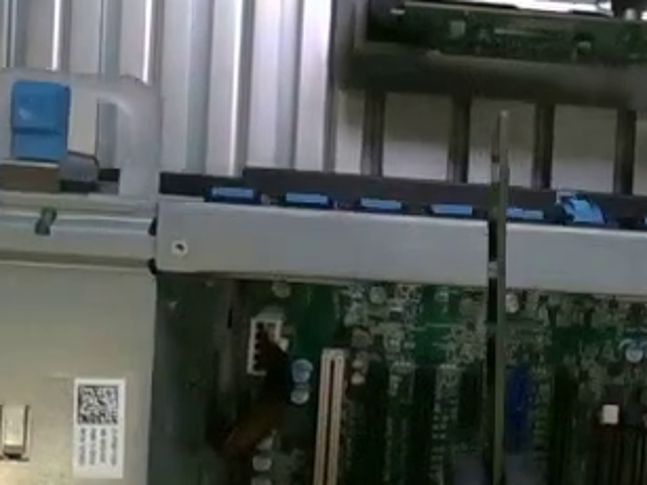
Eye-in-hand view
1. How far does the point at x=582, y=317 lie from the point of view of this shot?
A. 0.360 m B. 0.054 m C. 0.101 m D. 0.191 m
A
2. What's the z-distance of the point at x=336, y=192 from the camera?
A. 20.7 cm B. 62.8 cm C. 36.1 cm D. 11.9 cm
C
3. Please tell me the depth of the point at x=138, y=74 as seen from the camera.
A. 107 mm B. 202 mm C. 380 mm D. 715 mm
C
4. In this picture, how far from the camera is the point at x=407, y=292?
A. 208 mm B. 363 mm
B
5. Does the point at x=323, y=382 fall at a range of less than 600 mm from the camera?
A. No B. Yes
B
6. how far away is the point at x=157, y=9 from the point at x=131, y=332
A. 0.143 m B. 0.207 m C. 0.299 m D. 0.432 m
B
